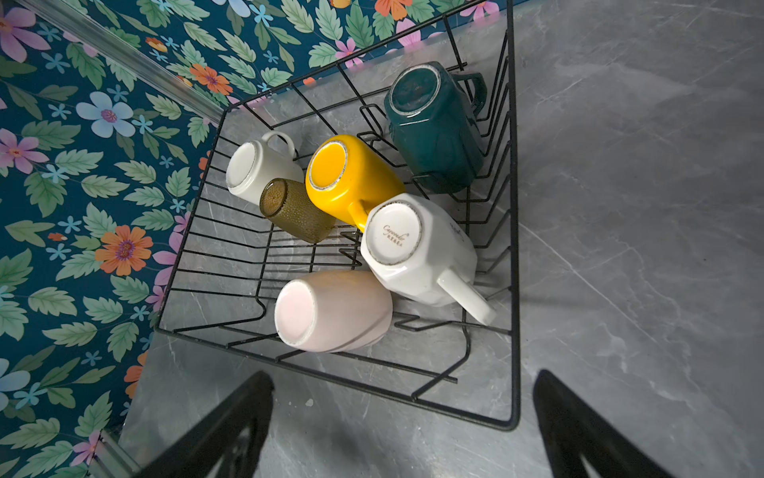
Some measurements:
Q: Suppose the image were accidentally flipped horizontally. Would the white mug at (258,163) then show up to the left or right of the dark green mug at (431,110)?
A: right
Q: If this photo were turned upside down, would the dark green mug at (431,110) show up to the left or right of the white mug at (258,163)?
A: left
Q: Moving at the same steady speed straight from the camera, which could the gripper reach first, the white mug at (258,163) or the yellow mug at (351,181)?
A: the yellow mug
